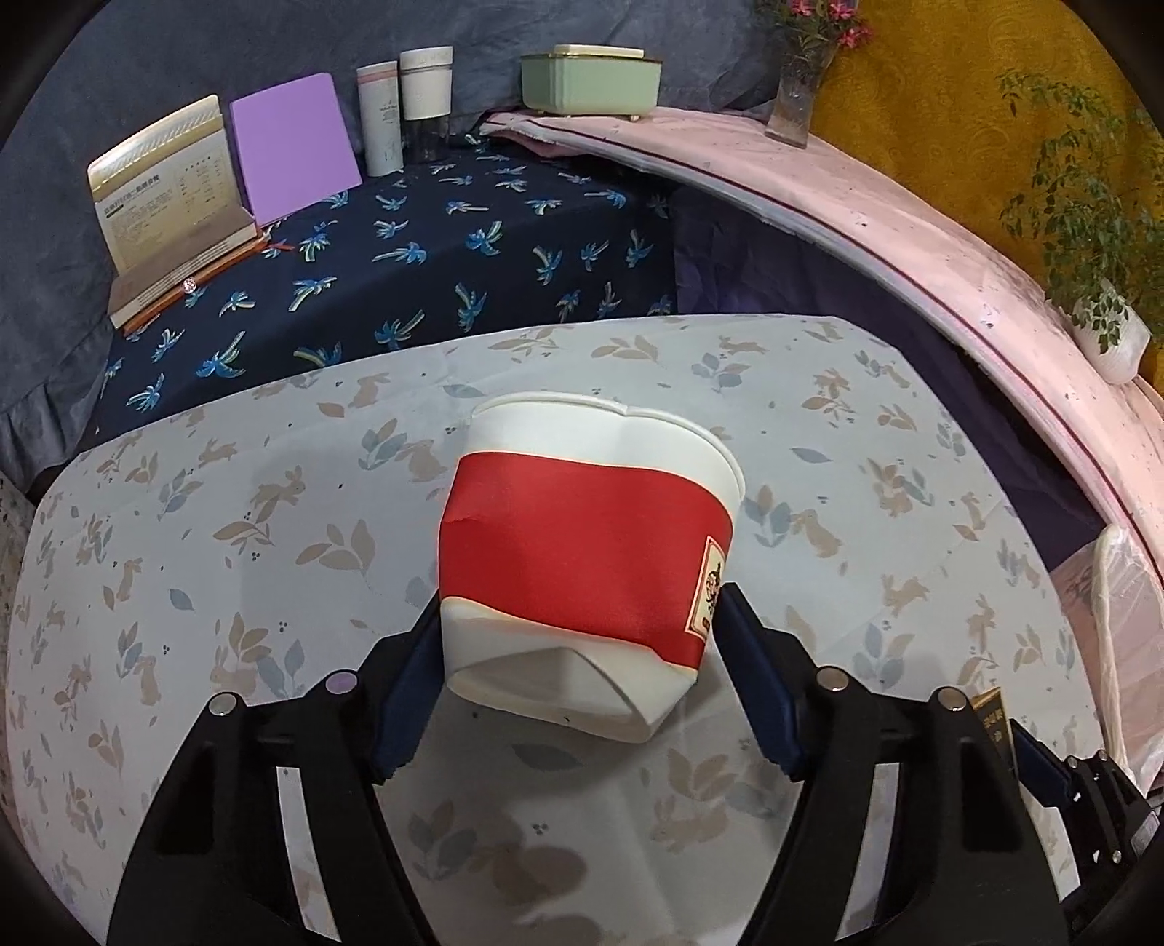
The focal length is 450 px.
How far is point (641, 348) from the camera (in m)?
0.224
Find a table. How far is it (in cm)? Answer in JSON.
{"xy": [219, 546], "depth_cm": 14.3}
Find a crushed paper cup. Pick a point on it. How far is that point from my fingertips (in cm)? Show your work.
Where the fingertips would meet: at (582, 589), depth ≈ 13.1 cm
Crushed paper cup: at (583, 554), depth ≈ 10.4 cm
Forward = object depth - fingertip depth = 10.4 - 13.1 = -2.7 cm
Right of the fingertips ≈ 0.0 cm
Down from the fingertips ≈ -1.6 cm
Distance = sqrt(forward^2 + right^2 + down^2) = sqrt((-2.7)^2 + 0.0^2 + (-1.6)^2) = 3.1 cm
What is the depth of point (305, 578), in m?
0.141
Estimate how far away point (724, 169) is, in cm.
37.1
